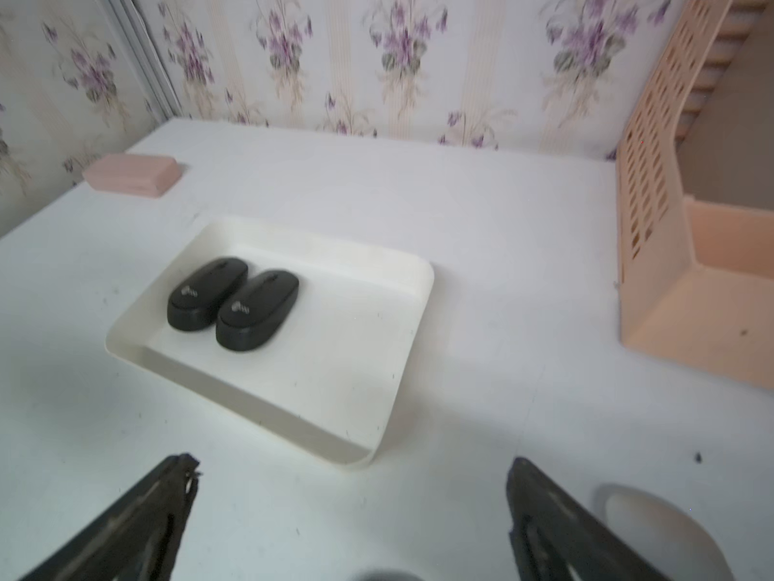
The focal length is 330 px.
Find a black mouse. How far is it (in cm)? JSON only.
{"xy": [254, 311], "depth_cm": 30.9}
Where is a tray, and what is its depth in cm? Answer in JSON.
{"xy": [315, 386], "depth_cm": 28.6}
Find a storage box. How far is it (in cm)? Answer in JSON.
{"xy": [689, 261], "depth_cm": 20.2}
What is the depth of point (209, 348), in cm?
32.7
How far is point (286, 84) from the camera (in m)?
0.600
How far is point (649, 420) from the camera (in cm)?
23.4
